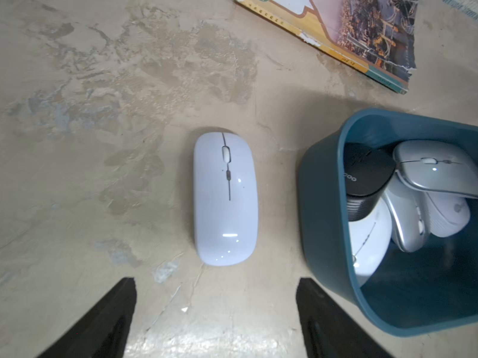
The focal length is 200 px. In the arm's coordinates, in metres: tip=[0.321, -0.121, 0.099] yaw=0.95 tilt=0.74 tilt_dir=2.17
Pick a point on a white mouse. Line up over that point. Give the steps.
White mouse: at (370, 230)
Where the gripper would land: (190, 258)
Offset right in the image ≈ 0.163 m
Offset up in the image ≈ 0.020 m
Image right, in the arm's axes = (cos(yaw), sin(yaw)) = (cos(0.95), sin(0.95)) = (0.582, 0.813)
Image up, in the arm's axes = (-sin(yaw), cos(yaw)) = (-0.813, 0.582)
Move = offset right × image right + offset up × image up = 0.163 × (0.582, 0.813) + 0.020 × (-0.813, 0.582) = (0.079, 0.144) m
Target = tip + move = (0.321, -0.121) + (0.079, 0.144) = (0.400, 0.023) m
Length of the move = √(0.079² + 0.144²) = 0.164 m
Already lined up (within 0.02 m)? 0.164 ≥ 0.02, so no
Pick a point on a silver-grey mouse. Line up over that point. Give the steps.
Silver-grey mouse: at (404, 199)
Where the gripper would land: (190, 258)
Offset right in the image ≈ 0.220 m
Offset up in the image ≈ 0.049 m
Image right, in the arm's axes = (cos(yaw), sin(yaw)) = (cos(0.95), sin(0.95)) = (0.582, 0.813)
Image up, in the arm's axes = (-sin(yaw), cos(yaw)) = (-0.813, 0.582)
Move = offset right × image right + offset up × image up = 0.220 × (0.582, 0.813) + 0.049 × (-0.813, 0.582) = (0.088, 0.207) m
Target = tip + move = (0.321, -0.121) + (0.088, 0.207) = (0.409, 0.086) m
Length of the move = √(0.088² + 0.207²) = 0.225 m
Already lined up (within 0.02 m)? 0.225 ≥ 0.02, so no
